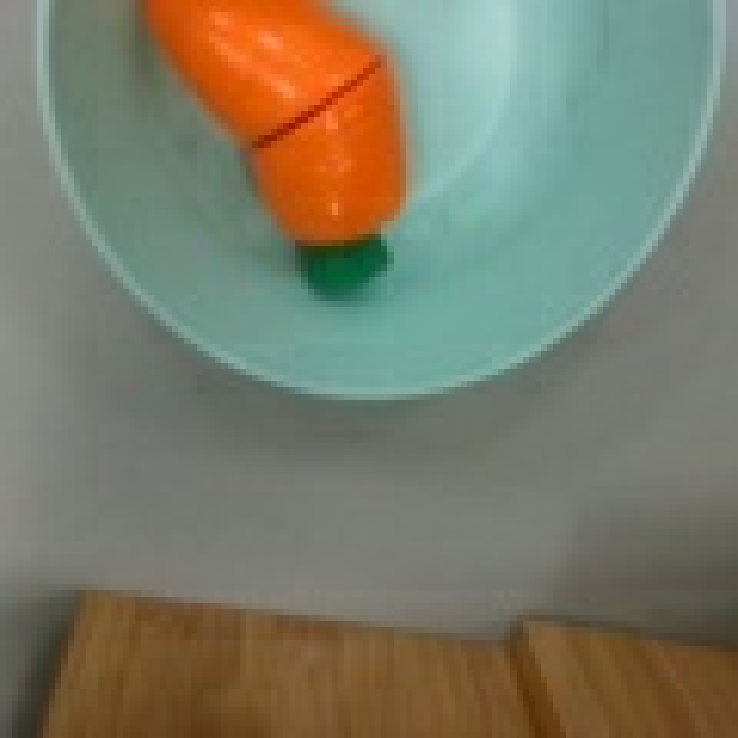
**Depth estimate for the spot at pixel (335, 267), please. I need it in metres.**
The depth is 0.215 m.

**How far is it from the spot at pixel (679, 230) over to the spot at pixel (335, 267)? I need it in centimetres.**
Around 9.5 cm.

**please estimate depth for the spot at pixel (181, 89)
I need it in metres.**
0.210 m from the camera.

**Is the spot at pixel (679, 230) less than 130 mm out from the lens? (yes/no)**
no

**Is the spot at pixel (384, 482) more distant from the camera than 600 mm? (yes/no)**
no

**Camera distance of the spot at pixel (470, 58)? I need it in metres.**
Close to 0.221 m.

